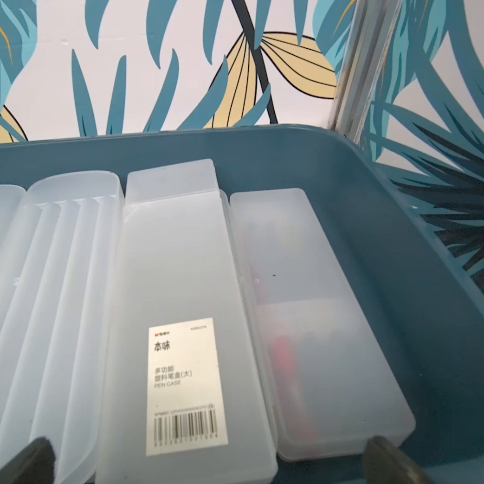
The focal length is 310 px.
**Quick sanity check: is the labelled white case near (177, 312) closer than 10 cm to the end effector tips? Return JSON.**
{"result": true}

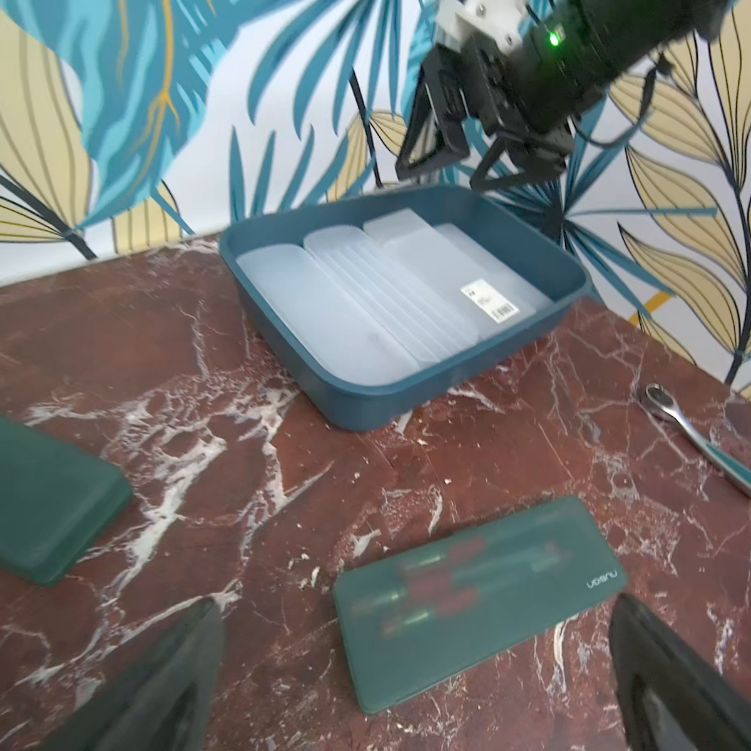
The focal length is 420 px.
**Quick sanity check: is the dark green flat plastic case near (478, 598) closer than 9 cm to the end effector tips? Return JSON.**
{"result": false}

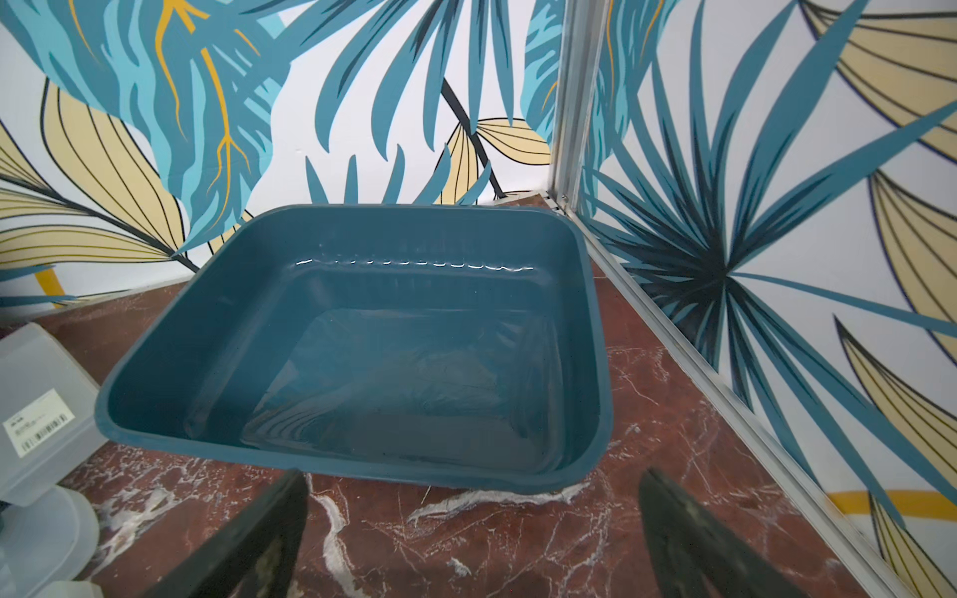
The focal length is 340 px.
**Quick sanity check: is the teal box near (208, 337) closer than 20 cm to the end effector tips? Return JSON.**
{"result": false}

